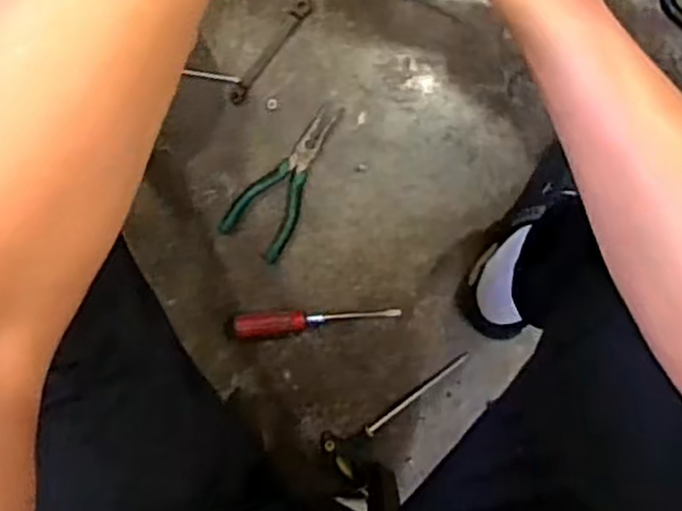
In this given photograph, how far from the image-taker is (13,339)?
0.263 meters

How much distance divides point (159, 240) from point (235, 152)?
0.450 feet

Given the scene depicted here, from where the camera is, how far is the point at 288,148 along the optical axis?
0.859 meters

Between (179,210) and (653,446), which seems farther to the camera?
(179,210)

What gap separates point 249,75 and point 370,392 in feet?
1.324

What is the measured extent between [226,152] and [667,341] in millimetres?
607

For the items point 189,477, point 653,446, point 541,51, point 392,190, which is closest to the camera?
point 541,51

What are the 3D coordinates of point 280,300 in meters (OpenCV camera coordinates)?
(-0.071, 0.052, 0.875)

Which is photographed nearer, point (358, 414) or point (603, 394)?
point (603, 394)

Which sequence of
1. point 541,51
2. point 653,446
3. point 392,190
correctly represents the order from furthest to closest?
point 392,190 > point 653,446 > point 541,51

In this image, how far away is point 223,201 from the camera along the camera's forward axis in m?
0.864

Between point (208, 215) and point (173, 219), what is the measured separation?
43 millimetres

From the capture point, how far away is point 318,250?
0.886 meters

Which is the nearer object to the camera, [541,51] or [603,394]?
[541,51]

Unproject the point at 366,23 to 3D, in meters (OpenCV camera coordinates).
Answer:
(0.029, -0.270, 0.865)

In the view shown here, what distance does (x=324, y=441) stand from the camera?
0.887 m

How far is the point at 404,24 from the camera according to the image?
0.865 metres

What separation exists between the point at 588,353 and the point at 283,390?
495mm

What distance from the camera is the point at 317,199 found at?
34.61 inches

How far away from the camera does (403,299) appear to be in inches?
35.59

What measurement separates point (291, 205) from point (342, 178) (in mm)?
71

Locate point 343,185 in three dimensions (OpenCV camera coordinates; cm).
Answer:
(0.3, -8.3, 88.3)

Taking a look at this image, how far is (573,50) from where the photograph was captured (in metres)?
0.352
